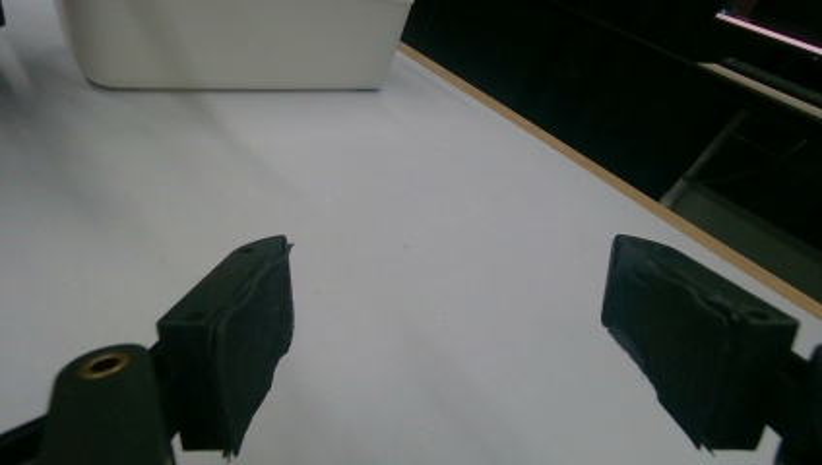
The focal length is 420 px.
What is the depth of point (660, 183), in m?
1.740
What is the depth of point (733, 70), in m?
1.212
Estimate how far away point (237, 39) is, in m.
0.322
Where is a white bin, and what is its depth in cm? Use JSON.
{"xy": [150, 43], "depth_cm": 28.8}
